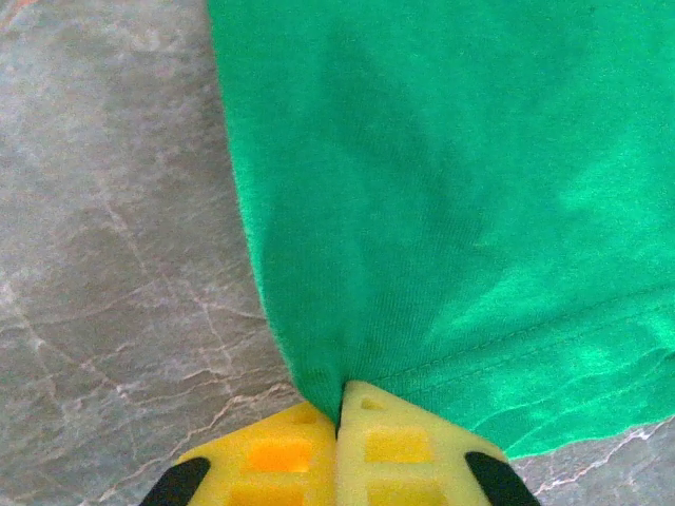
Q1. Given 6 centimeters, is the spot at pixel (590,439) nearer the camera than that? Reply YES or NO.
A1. NO

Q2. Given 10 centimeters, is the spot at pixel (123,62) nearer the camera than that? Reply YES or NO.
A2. YES

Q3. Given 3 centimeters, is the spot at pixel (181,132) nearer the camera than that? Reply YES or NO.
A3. NO

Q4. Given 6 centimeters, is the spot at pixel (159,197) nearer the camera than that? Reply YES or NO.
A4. NO

